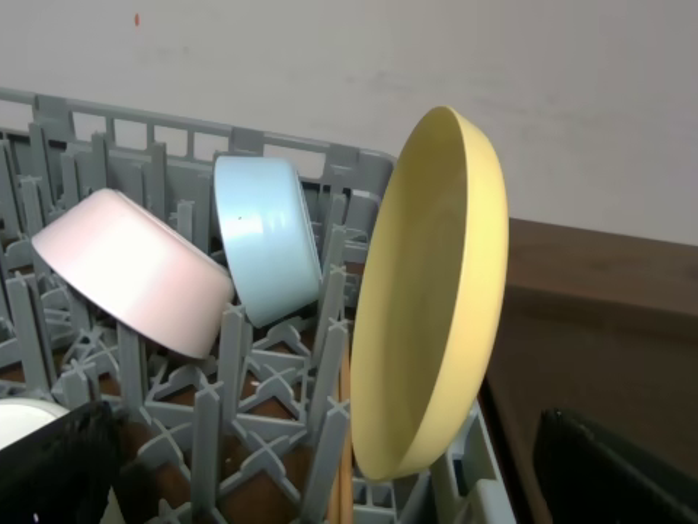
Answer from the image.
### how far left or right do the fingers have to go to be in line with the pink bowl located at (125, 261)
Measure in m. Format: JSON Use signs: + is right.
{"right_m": -0.10}

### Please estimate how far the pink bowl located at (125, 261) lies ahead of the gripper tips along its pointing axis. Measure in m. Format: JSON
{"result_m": 0.14}

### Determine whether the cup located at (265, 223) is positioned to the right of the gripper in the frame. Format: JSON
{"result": false}

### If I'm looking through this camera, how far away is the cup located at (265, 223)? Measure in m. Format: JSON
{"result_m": 0.27}

